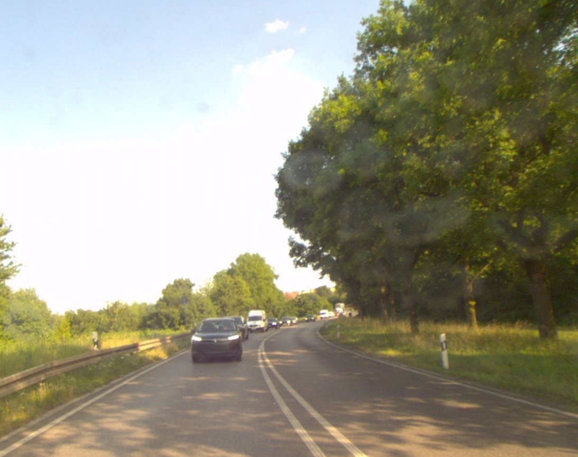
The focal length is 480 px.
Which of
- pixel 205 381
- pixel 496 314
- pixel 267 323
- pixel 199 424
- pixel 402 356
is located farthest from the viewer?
pixel 267 323

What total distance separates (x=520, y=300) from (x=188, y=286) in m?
42.1

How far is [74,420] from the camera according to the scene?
24.4 ft

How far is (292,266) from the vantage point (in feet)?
97.7

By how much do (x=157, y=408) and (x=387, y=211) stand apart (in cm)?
1470

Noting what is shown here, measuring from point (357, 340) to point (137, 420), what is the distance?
21.2 meters

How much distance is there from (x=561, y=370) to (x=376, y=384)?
4.66 metres

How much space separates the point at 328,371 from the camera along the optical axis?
547 inches

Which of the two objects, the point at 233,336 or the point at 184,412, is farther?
the point at 233,336

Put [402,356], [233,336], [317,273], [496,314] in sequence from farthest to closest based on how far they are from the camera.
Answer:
[317,273], [496,314], [402,356], [233,336]

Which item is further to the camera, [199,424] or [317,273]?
[317,273]

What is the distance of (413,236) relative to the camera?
86.3ft

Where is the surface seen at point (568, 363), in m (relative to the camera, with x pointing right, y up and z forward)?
(7.39, -3.74, 13.84)

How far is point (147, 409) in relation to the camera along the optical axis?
8.45m

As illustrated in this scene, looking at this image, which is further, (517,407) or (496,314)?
(496,314)

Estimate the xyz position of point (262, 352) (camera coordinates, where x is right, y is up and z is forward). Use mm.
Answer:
(-1325, -5698, 21724)

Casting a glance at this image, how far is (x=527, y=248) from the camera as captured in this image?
2039 cm

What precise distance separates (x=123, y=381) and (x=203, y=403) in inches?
177

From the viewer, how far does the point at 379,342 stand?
24.7 m

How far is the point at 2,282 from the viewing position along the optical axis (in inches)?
953

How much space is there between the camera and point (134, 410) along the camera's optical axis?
8.29 m

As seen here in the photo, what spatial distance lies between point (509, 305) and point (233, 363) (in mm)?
32558

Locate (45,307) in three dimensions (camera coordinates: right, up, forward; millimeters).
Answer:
(-15418, -4733, 27979)
